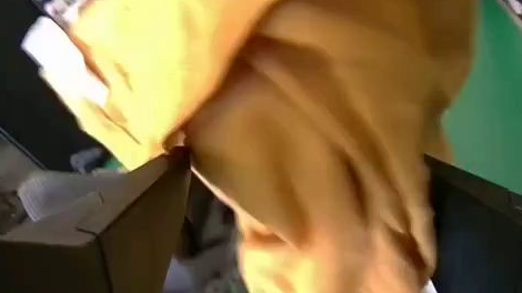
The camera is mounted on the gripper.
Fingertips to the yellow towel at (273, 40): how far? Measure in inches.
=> 1.6
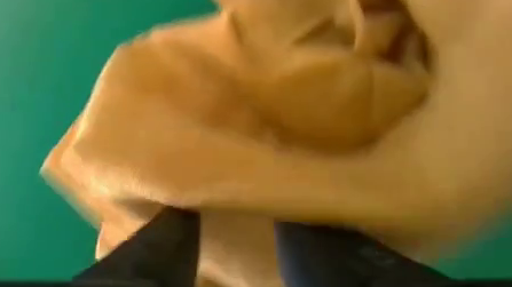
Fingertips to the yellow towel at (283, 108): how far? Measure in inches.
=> 1.2
